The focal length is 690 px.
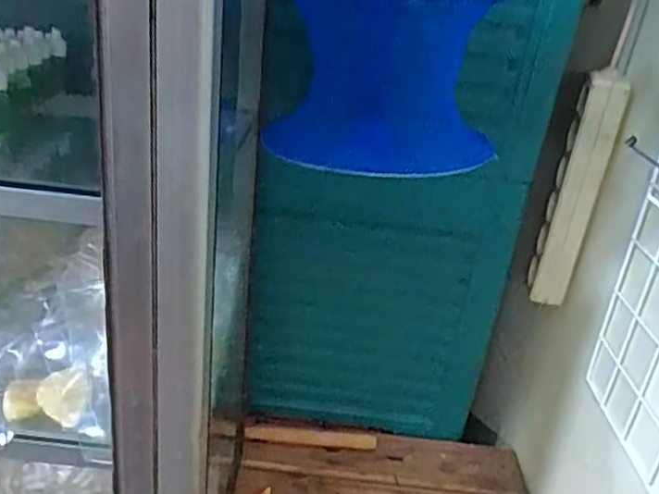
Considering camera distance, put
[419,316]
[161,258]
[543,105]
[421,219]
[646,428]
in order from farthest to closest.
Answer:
1. [419,316]
2. [421,219]
3. [543,105]
4. [646,428]
5. [161,258]

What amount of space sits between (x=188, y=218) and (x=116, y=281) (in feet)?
0.25

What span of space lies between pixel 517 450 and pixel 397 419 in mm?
176

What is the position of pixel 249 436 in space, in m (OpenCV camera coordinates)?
(-0.106, 0.249, 0.900)

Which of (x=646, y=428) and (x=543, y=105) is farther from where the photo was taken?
(x=543, y=105)

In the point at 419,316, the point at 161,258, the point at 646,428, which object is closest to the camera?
the point at 161,258

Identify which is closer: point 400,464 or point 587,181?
point 587,181

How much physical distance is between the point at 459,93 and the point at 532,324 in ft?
1.27

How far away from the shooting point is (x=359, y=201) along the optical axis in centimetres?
75.4

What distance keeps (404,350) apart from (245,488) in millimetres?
267

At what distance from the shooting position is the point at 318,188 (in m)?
0.72

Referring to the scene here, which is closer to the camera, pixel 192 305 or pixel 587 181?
pixel 192 305

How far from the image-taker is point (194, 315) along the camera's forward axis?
0.44 m

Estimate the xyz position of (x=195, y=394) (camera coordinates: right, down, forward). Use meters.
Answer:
(-0.093, 0.103, 0.476)

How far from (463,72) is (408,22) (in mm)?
83

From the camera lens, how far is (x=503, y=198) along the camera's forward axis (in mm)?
792

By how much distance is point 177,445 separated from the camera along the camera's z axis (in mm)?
491

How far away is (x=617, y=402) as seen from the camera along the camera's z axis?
684mm

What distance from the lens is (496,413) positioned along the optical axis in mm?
1033

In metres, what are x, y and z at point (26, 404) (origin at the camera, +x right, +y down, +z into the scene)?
(-0.238, 0.124, 0.533)

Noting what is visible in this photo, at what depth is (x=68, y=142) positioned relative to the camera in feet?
2.19

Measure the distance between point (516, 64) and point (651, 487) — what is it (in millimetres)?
413

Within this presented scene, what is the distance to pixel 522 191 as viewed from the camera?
30.57 inches
